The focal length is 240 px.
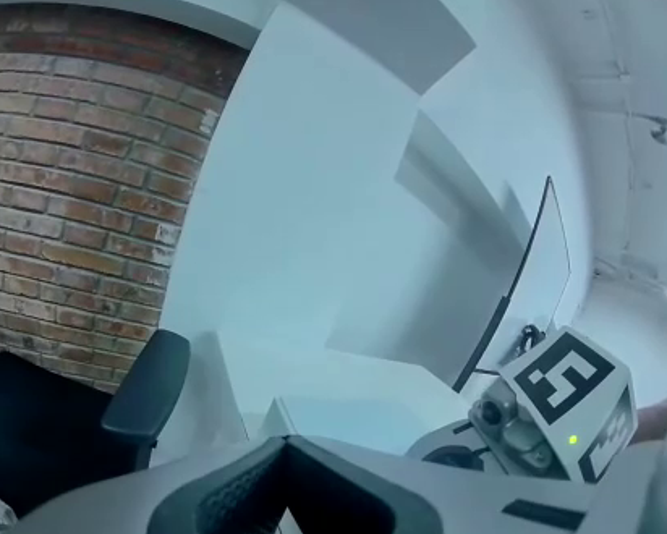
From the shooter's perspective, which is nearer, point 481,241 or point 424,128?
point 424,128

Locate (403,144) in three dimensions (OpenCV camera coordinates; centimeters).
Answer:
(18.5, -31.4, 62.9)

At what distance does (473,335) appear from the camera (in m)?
1.498

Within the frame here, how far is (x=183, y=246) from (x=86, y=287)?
1.204ft

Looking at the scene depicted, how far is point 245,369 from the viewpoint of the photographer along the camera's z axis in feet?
1.197

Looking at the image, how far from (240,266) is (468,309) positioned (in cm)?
133.9

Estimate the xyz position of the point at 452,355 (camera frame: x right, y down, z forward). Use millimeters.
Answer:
(753, 510, 1424)

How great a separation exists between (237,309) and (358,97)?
0.550 meters

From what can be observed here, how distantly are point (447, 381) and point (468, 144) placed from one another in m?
1.388

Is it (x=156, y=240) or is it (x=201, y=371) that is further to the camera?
(x=156, y=240)

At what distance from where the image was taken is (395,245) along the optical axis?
94.7 cm

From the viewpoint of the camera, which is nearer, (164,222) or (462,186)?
(164,222)

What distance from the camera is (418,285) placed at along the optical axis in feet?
3.520

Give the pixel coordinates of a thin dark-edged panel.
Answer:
(522,285)

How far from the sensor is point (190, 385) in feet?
1.498

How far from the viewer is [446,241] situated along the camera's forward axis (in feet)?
3.614

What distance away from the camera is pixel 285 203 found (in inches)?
19.74

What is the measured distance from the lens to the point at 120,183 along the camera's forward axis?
461 millimetres
